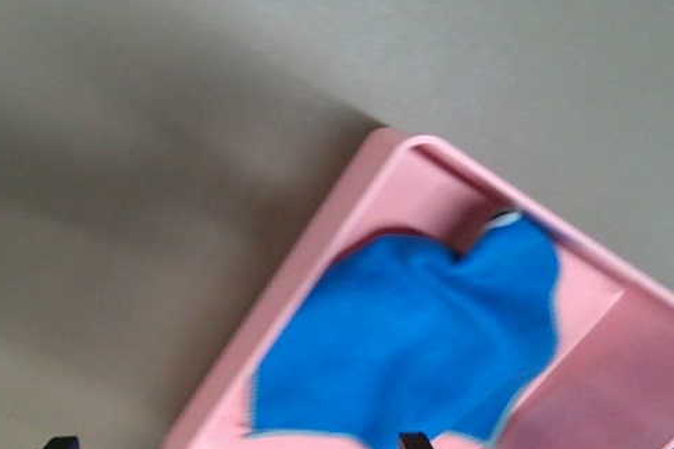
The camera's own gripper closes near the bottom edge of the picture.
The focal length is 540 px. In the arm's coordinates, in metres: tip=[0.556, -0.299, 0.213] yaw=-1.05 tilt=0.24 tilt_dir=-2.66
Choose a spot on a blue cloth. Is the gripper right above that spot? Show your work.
Blue cloth: pixel (412, 342)
Spot straight below the gripper: (261, 221)
Offset right in the picture ≈ 0.106 m
Offset up in the picture ≈ -0.086 m
Picture right, in the arm's axes = (cos(yaw), sin(yaw)) = (cos(-1.05), sin(-1.05)) = (0.498, -0.867)
Picture up, in the arm's axes = (-sin(yaw), cos(yaw)) = (0.867, 0.498)
Move = offset right · picture right + offset up · picture up = 0.106 · (0.498, -0.867) + (-0.086) · (0.867, 0.498) = (-0.022, -0.135) m
Target = tip + move = (0.556, -0.299) + (-0.022, -0.135) = (0.534, -0.434) m
Length of the move = √((-0.022)² + (-0.135)²) = 0.137 m
Lined up (within 0.02 m)? 0.137 ≥ 0.02, so no
